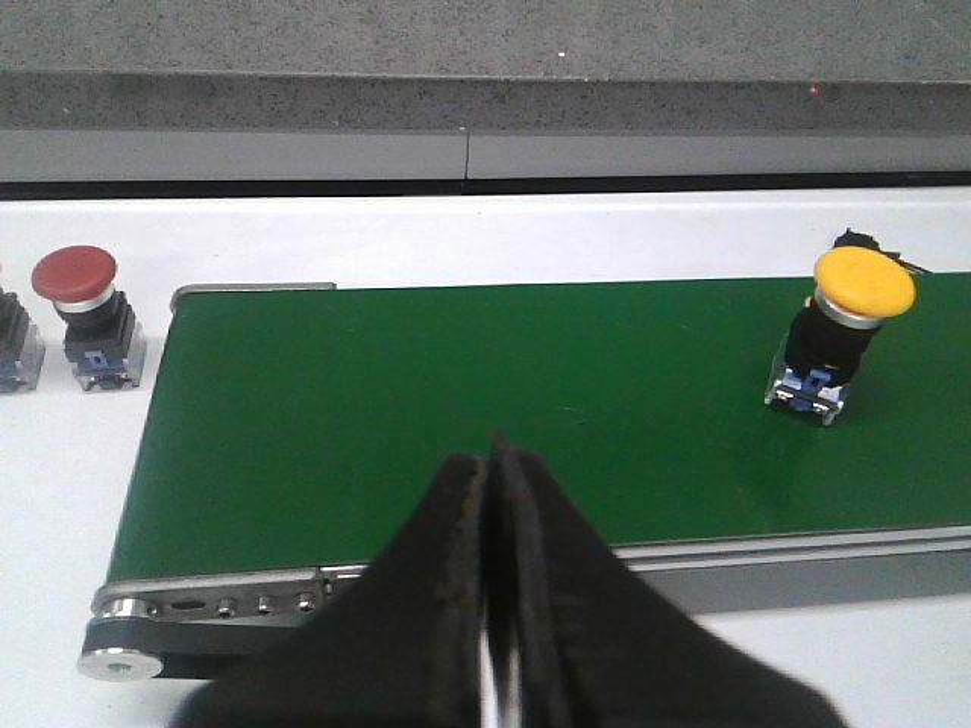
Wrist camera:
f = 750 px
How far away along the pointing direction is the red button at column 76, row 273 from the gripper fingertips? Roughly 10.1 inches.
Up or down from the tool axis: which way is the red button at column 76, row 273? Down.
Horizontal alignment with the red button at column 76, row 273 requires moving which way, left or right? Left.
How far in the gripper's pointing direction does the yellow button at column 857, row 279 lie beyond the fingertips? Roughly 7.8 inches.
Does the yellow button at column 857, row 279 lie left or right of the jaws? Right.
